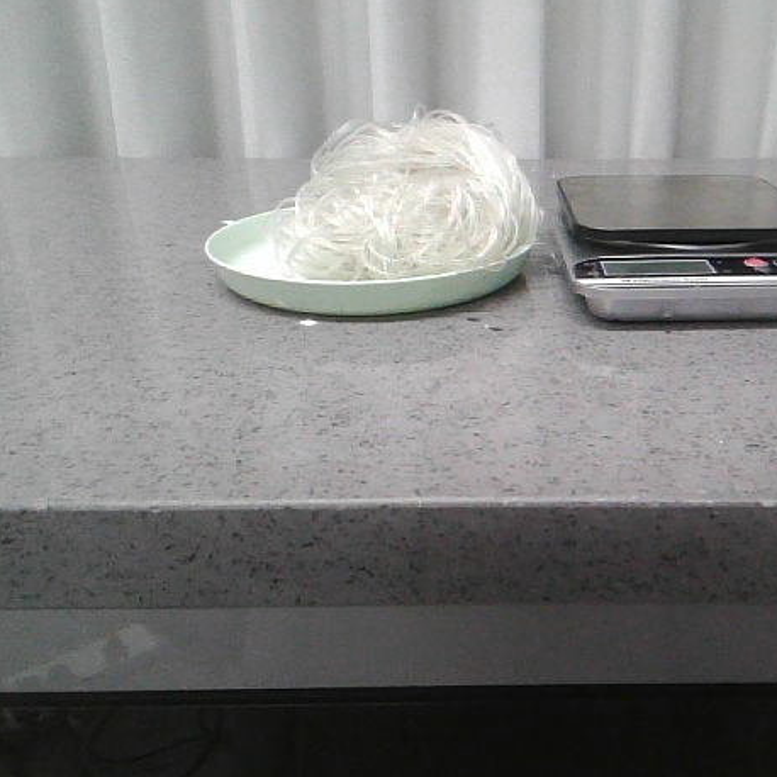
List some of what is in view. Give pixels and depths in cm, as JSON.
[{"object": "white vermicelli noodle bundle", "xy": [426, 192], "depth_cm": 41.3}, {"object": "white pleated curtain", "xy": [60, 70], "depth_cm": 86.1}, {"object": "silver black kitchen scale", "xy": [635, 248], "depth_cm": 44.4}]
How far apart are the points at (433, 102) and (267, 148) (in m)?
0.181
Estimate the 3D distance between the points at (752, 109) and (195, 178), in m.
0.594
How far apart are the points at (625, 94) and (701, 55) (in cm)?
8.9
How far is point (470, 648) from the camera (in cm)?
30.3
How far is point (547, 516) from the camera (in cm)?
26.1
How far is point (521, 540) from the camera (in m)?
0.264
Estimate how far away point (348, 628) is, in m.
0.299
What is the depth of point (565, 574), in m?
0.269
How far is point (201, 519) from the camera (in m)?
0.260
